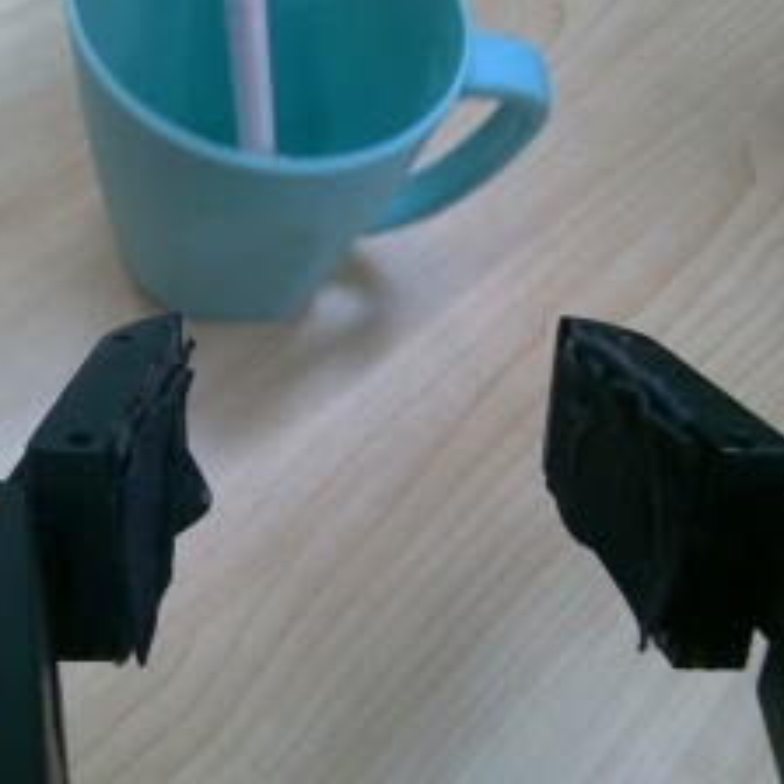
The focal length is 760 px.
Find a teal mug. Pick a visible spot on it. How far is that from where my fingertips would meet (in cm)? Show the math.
Where the fingertips would meet: at (363, 407), depth ≈ 11.2 cm
Teal mug: at (239, 225), depth ≈ 17.7 cm
Forward = object depth - fingertip depth = 17.7 - 11.2 = 6.5 cm
Right of the fingertips ≈ -2.3 cm
Down from the fingertips ≈ -3.9 cm
Total distance = sqrt(forward^2 + right^2 + down^2) = sqrt(6.5^2 + (-2.3)^2 + (-3.9)^2) = 7.9 cm
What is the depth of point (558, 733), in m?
0.216
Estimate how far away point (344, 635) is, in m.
0.214
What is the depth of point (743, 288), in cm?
28.9
